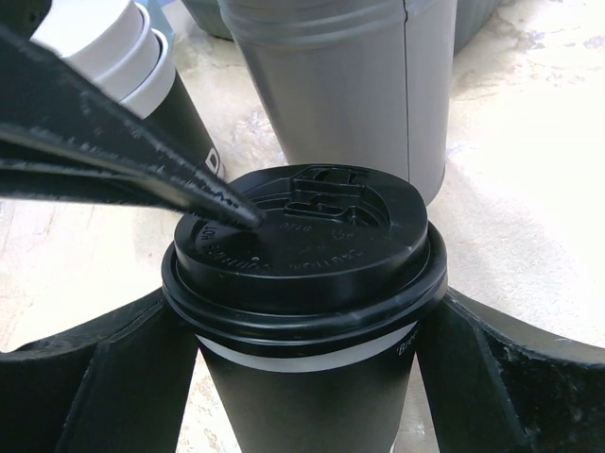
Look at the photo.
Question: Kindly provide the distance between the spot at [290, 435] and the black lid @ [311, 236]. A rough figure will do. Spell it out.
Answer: fifty-nine millimetres

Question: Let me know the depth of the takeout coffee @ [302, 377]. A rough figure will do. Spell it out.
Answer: ninety-one millimetres

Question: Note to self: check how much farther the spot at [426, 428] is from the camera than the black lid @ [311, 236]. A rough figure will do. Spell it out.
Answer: seventy-eight millimetres

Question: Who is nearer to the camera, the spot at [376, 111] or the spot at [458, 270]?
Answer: the spot at [376, 111]

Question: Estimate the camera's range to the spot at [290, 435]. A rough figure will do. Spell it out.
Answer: one hundred eight millimetres

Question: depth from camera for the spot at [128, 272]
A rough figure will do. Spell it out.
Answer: two hundred eighty-one millimetres

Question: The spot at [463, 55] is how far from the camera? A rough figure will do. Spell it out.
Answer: three hundred eleven millimetres

